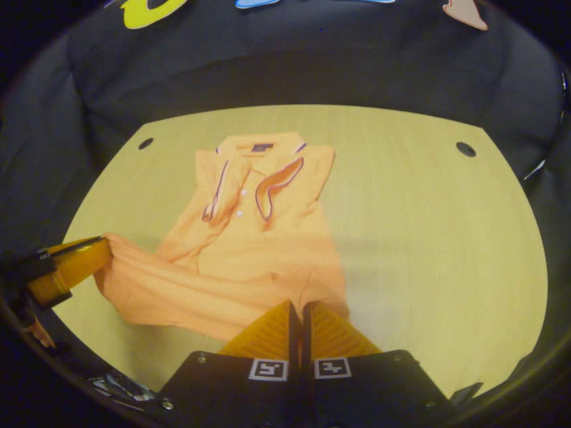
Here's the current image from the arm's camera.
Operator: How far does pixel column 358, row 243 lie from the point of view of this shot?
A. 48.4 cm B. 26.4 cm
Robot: B
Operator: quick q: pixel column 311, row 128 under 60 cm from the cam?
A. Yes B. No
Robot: A
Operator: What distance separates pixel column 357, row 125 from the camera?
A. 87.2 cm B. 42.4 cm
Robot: B
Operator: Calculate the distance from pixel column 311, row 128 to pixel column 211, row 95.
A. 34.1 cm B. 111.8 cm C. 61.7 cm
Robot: A
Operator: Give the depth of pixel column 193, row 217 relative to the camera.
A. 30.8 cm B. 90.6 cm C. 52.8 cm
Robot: A
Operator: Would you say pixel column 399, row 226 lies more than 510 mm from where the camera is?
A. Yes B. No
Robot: B
